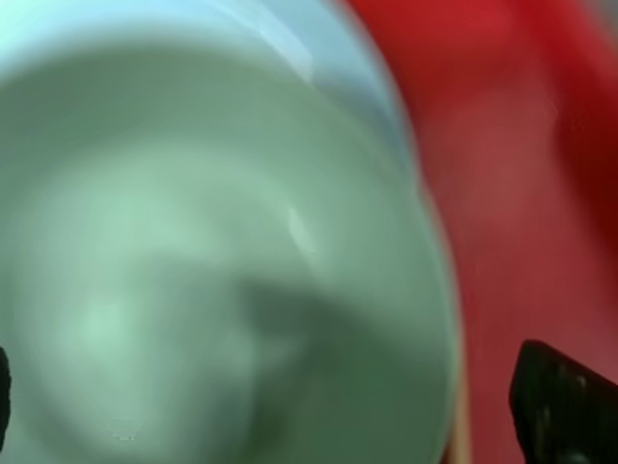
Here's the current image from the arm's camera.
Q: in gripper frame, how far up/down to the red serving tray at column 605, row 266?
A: The gripper should go 2.9 cm down.
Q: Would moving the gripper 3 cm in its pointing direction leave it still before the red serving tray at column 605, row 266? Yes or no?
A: yes
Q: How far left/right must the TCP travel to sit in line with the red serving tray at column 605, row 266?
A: Roughly 10.9 cm right.
